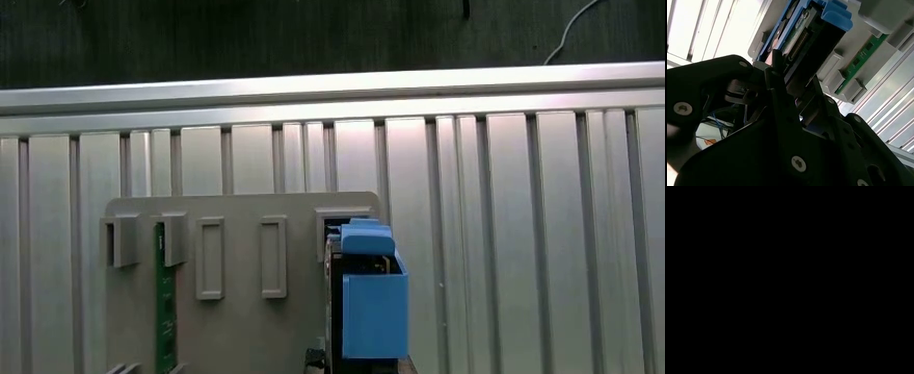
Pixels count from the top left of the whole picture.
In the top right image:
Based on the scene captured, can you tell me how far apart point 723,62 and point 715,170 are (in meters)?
0.059

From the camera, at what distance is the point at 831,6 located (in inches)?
4.30

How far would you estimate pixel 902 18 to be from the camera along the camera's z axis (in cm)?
14.7

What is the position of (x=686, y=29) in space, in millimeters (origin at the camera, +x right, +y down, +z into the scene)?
(-160, -98, 284)

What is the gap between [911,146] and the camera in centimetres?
44.9

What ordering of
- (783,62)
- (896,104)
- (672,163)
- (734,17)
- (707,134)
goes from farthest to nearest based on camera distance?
(707,134) > (896,104) > (734,17) > (783,62) > (672,163)

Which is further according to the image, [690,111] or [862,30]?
[862,30]

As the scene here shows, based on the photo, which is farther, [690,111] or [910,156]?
[910,156]

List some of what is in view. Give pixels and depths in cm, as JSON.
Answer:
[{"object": "disk", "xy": [836, 16], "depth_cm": 10.9}]

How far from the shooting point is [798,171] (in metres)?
0.064

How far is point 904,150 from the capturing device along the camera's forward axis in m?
0.458

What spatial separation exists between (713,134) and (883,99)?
1257mm

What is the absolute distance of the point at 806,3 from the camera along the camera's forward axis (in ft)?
0.482

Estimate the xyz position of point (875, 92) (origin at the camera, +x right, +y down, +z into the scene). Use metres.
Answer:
(0.155, -0.001, 0.363)

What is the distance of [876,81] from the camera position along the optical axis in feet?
1.147

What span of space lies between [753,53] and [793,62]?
7.41 inches

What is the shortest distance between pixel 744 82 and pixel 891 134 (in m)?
0.412

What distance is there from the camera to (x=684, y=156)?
6.4 centimetres
